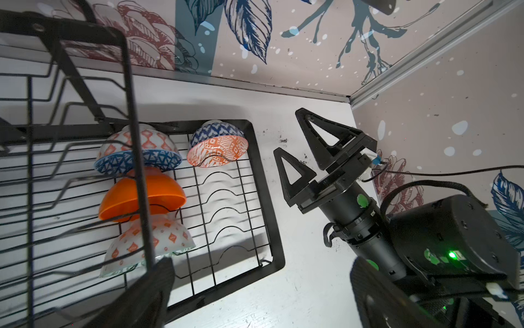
Query: Splitting the photo down the middle, which half would be wrong to throw away if the part of the plain orange bowl located at (122, 198) is needed, right or left?
(A) left
(B) right
Result: (A)
Query: Taking x to grow rightward, would the offset dx = x_centre - x_object for the plain orange bowl located at (122, 198) be positive or negative?
(A) positive
(B) negative
Result: (A)
